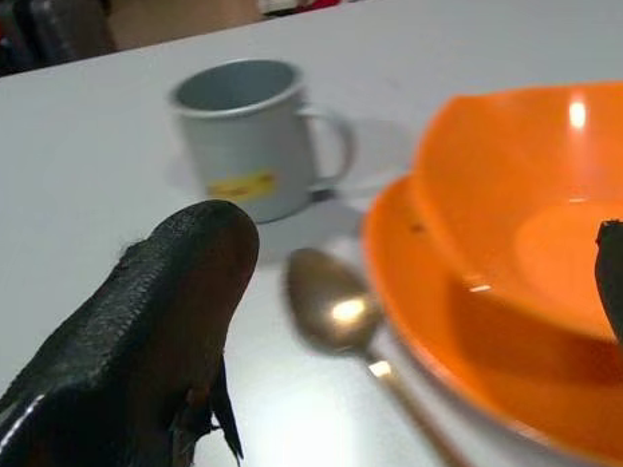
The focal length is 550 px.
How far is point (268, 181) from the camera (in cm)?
30.9
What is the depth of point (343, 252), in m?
0.296
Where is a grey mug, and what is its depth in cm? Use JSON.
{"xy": [244, 111], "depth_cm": 28.1}
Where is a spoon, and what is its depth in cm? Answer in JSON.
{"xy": [336, 312], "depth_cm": 24.1}
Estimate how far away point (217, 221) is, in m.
0.086
